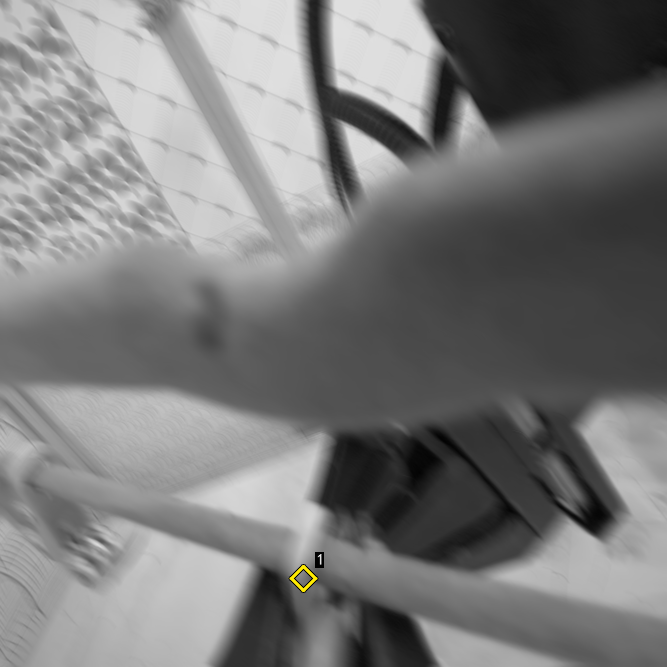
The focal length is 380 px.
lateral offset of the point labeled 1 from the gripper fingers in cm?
0.3cm to the left

